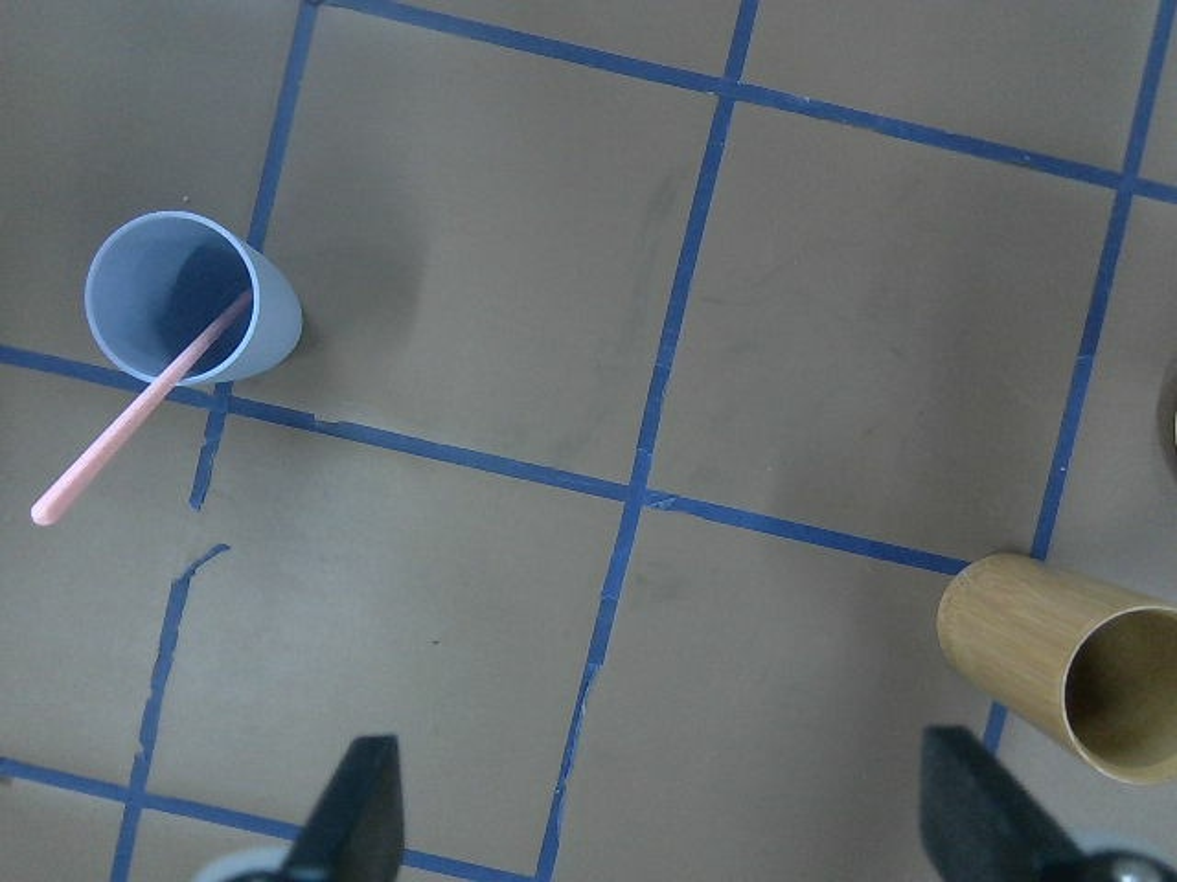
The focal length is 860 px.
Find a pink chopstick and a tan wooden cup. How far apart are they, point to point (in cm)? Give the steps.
Pink chopstick: pixel (70, 486), depth ≈ 31.1 cm
Tan wooden cup: pixel (1073, 651), depth ≈ 37.3 cm
Difference in the image plane ≈ 40.7 cm
Depth difference = 37.3 − 31.1 = 6.2 cm
Total distance = √(difference in the image plane² + depth difference²) = √(40.7² + 6.2²) = 41.2 cm
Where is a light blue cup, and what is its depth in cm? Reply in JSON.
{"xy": [170, 271], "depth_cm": 43.7}
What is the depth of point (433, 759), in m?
0.502
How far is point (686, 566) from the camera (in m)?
0.497
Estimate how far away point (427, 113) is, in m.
0.487
